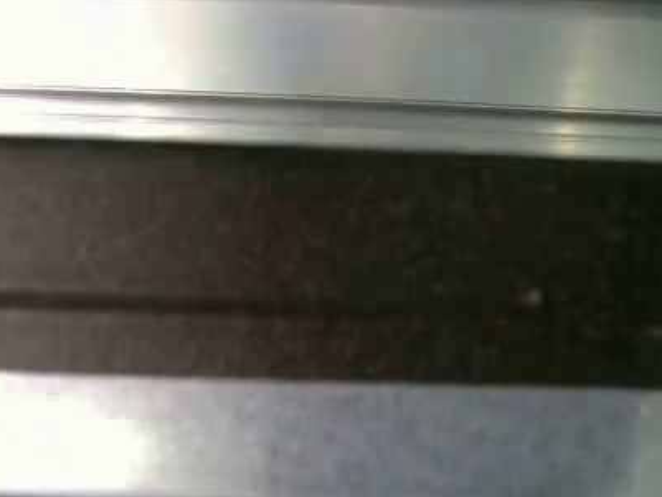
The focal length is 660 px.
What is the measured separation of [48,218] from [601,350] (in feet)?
0.096

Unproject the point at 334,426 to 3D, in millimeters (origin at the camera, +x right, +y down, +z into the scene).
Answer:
(0, 9, 33)

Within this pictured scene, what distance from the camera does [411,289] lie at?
34 mm

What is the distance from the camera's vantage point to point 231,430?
3.3cm

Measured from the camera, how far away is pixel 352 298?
1.35 inches

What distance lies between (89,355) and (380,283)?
1.5cm

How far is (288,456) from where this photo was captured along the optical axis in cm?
3.3

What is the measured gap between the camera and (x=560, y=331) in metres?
0.034

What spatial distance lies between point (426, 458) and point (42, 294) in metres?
0.021

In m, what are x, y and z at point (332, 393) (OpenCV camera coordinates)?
(0.000, 0.008, 0.033)

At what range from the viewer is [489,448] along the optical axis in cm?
3.3

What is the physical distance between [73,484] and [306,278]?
0.016m

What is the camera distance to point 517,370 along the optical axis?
34mm

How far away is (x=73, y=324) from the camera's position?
0.033m

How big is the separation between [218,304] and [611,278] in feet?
0.068

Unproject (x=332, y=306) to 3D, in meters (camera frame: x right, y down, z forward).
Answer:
(0.000, 0.003, 0.034)

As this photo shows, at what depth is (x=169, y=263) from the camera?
0.034 m
